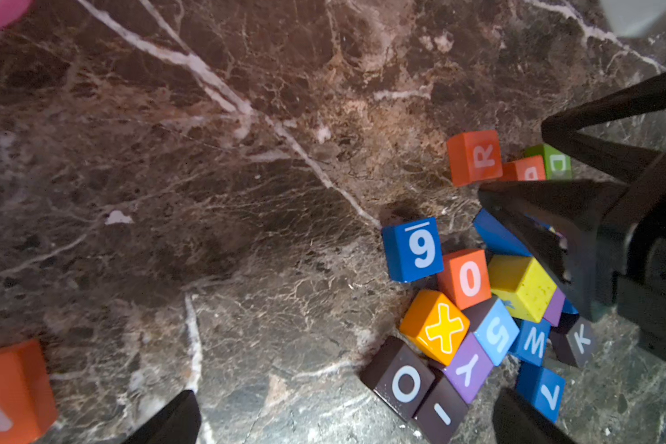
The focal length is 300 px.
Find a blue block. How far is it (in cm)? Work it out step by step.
Position in the image: (541, 386)
Edges: (516, 386), (562, 398)
Size in pixels = √((562 - 516)² + (398 - 386)²) = 48 px
True size ≈ 3.3 cm
Distance = focal length · true size / size in pixels = 300 · 3.3 / 48 = 20.6 cm
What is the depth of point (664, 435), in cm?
30.8
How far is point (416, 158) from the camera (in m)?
0.188
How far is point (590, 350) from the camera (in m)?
0.232
